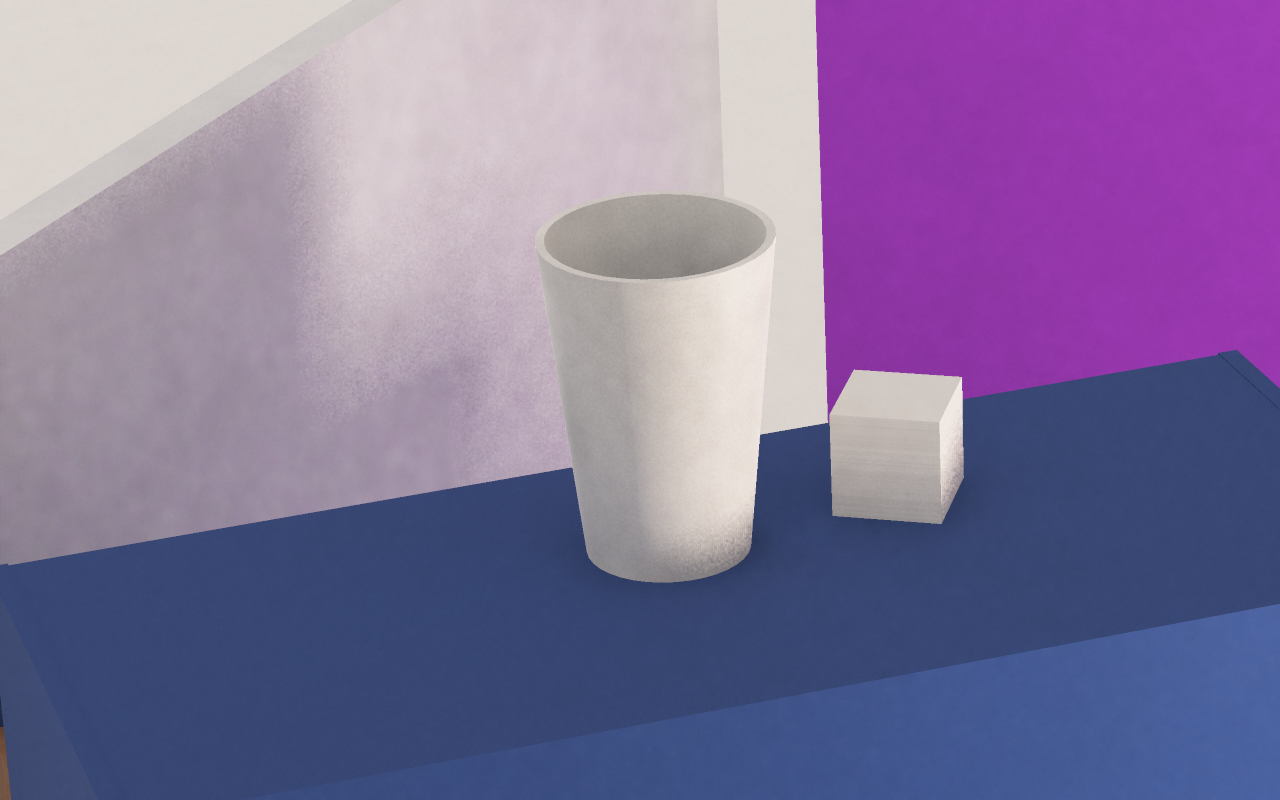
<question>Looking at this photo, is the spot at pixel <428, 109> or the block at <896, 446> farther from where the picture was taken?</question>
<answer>the spot at pixel <428, 109></answer>
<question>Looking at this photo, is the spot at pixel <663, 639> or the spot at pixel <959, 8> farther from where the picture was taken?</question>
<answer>the spot at pixel <959, 8></answer>
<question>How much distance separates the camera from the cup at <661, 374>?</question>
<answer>approx. 1.63 metres</answer>
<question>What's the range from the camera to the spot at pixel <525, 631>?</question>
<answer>approx. 1.64 metres</answer>
